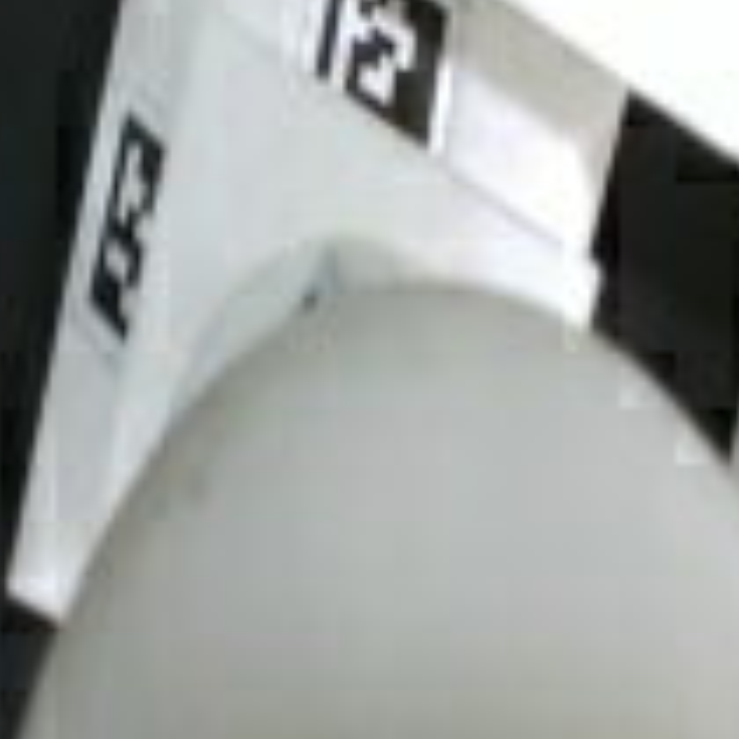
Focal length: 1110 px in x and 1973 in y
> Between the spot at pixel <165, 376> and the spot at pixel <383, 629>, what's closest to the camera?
spot at pixel <383, 629>
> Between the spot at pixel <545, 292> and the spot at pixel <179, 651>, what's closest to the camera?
spot at pixel <179, 651>
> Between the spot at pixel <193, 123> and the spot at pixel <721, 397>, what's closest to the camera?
spot at pixel <193, 123>
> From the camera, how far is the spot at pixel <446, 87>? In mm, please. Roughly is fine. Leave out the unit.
185
